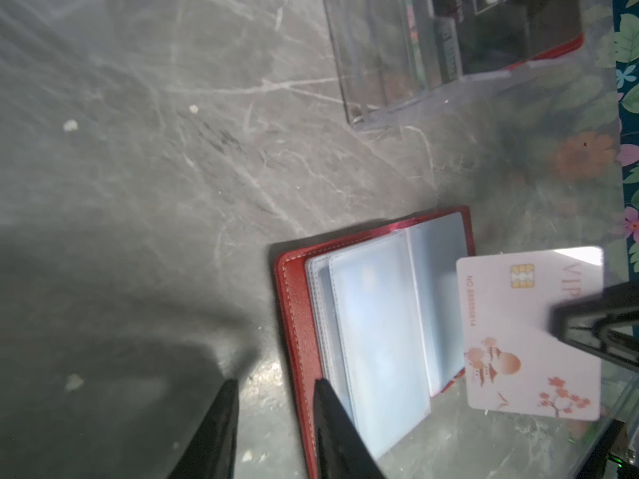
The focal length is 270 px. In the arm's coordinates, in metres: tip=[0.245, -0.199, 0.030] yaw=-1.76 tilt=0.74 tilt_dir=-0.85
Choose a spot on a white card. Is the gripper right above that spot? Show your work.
White card: pixel (524, 332)
Spot straight below the gripper: (253, 376)
Offset right in the picture ~ 0.131 m
Offset up in the picture ~ 0.011 m
Picture right, in the arm's axes = (cos(yaw), sin(yaw)) = (cos(-1.76), sin(-1.76)) = (-0.188, -0.982)
Picture up, in the arm's axes = (-sin(yaw), cos(yaw)) = (0.982, -0.188)
Move = offset right * picture right + offset up * picture up = 0.131 * (-0.188, -0.982) + 0.011 * (0.982, -0.188) = (-0.014, -0.131) m
Target = tip + move = (0.245, -0.199) + (-0.014, -0.131) = (0.231, -0.330) m
Length of the move = sqrt((-0.014)**2 + (-0.131)**2) = 0.132 m
Lined up (within 0.02 m)? 0.132 >= 0.02, so no
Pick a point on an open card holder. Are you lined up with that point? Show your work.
Open card holder: pixel (294, 324)
Spot straight below the gripper: (253, 376)
Offset right in the picture ~ 0.016 m
Offset up in the picture ~ 0.019 m
Picture right, in the arm's axes = (cos(yaw), sin(yaw)) = (cos(-1.76), sin(-1.76)) = (-0.188, -0.982)
Picture up, in the arm's axes = (-sin(yaw), cos(yaw)) = (0.982, -0.188)
Move = offset right * picture right + offset up * picture up = 0.016 * (-0.188, -0.982) + 0.019 * (0.982, -0.188) = (0.016, -0.019) m
Target = tip + move = (0.245, -0.199) + (0.016, -0.019) = (0.261, -0.218) m
Length of the move = sqrt(0.016**2 + (-0.019)**2) = 0.025 m
Lined up (within 0.02 m)? 0.025 >= 0.02, so no
